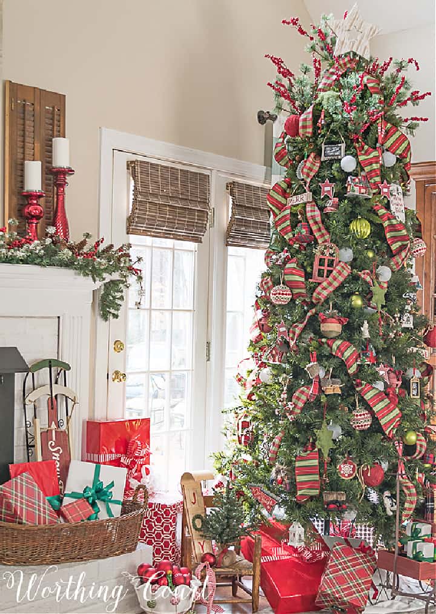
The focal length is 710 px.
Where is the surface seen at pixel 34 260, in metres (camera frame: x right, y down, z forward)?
(-0.76, -0.19, 2.94)

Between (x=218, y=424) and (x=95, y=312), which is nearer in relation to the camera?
(x=95, y=312)

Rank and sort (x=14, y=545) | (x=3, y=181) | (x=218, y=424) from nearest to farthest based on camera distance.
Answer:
(x=14, y=545) < (x=3, y=181) < (x=218, y=424)

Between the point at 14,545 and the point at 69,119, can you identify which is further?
the point at 69,119

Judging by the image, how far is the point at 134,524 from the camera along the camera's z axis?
288 cm

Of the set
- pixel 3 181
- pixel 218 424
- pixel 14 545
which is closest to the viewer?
pixel 14 545

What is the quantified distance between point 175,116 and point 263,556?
7.53ft

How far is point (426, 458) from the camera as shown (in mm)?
3441

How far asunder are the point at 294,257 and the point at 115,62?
52.1 inches

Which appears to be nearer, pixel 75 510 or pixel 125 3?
pixel 75 510

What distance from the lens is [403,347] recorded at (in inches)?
132

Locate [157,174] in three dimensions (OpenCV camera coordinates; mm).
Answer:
(-317, -691, 3682)

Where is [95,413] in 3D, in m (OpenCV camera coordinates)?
(-0.60, 0.52, 3.46)

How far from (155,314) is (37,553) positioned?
4.86 feet

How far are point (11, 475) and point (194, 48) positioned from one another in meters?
2.48

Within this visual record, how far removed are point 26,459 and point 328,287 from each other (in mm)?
1520

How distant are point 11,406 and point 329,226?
5.33 feet

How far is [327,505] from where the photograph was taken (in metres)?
3.22

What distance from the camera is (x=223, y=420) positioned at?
413cm

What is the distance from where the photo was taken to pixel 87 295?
318 centimetres

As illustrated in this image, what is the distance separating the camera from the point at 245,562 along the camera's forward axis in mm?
3164

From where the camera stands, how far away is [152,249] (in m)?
3.74

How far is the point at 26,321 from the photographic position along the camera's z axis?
9.80 feet
